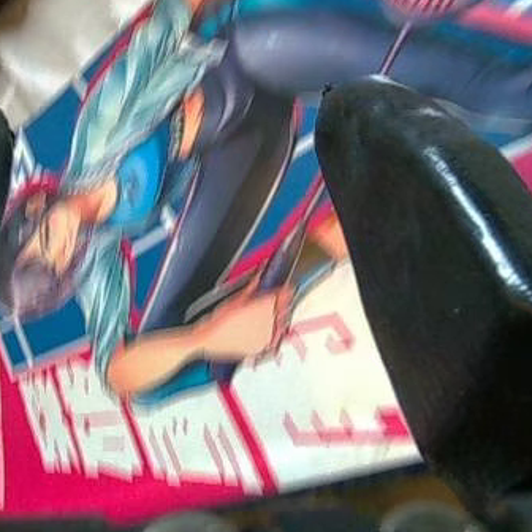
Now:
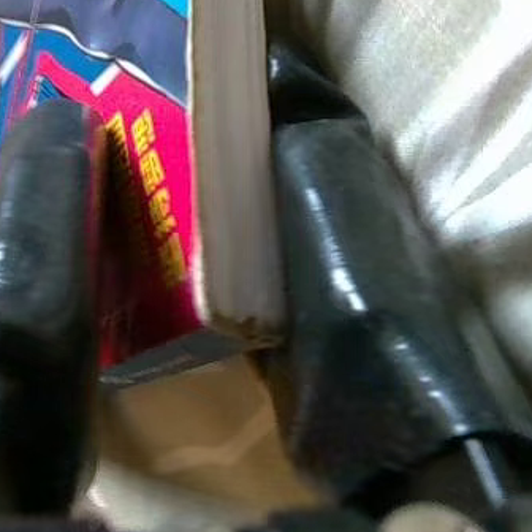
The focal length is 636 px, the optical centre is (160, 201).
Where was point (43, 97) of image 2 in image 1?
hidden
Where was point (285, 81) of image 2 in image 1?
out of view
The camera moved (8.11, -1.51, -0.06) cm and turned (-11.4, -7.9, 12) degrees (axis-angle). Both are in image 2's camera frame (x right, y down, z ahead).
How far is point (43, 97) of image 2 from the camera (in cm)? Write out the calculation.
Match in image 1: hidden, so can't triangulate
Depth ~ 12.8 cm
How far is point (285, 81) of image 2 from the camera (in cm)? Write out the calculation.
Match in image 1: out of view, so can't triangulate
Depth ~ 8.0 cm
